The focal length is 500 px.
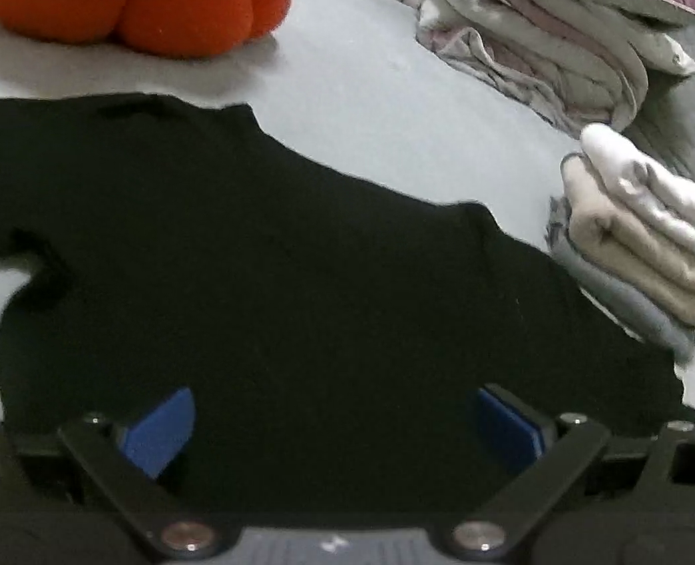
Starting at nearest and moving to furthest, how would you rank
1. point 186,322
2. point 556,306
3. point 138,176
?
point 186,322 → point 138,176 → point 556,306

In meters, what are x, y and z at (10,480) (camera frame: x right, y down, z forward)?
(-0.056, 0.033, 0.064)

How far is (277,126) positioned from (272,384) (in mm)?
234

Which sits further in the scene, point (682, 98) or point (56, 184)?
point (682, 98)

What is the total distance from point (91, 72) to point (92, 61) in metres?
0.020

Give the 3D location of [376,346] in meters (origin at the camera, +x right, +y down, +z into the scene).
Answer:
(0.014, 0.031, 0.238)

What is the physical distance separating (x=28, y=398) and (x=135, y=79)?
267 mm

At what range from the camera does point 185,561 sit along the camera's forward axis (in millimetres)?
53

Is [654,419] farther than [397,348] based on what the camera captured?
Yes

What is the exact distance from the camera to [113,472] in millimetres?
74

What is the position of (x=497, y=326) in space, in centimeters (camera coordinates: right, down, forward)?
(9.2, 2.7, 29.4)

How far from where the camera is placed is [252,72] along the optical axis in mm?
421

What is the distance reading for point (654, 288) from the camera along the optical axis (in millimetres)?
401

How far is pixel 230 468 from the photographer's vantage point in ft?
0.532

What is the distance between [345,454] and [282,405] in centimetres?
3.1

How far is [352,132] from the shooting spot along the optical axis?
419mm

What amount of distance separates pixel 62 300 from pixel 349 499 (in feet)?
0.443

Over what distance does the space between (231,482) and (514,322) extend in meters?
0.212

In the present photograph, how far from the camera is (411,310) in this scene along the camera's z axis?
268mm

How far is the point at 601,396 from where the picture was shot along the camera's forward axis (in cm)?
30.3

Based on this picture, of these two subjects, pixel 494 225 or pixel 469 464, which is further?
pixel 494 225

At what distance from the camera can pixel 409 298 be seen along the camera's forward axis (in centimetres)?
27.4

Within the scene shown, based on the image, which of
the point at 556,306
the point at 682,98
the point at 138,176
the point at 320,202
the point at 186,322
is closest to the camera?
the point at 186,322
